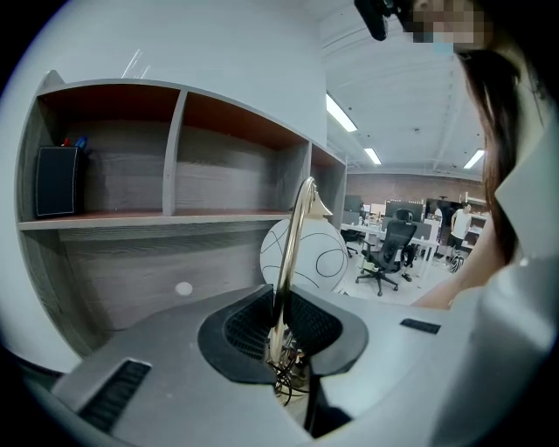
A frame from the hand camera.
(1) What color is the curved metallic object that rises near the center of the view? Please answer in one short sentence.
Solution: The curved metallic object is gold in color.
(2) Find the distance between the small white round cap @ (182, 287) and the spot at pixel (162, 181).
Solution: My estimate is 278 millimetres.
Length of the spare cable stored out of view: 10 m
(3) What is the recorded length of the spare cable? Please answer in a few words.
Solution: 10 m
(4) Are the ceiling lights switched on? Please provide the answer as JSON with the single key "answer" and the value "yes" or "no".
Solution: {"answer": "yes"}
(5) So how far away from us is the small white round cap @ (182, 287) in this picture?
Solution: I'd say 293 millimetres.
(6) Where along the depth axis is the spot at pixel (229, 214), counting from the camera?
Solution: Estimated at 233 millimetres.
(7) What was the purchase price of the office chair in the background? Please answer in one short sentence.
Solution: The price of the office chair cannot be determined from the photo.
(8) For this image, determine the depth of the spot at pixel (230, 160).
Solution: Close to 319 millimetres.
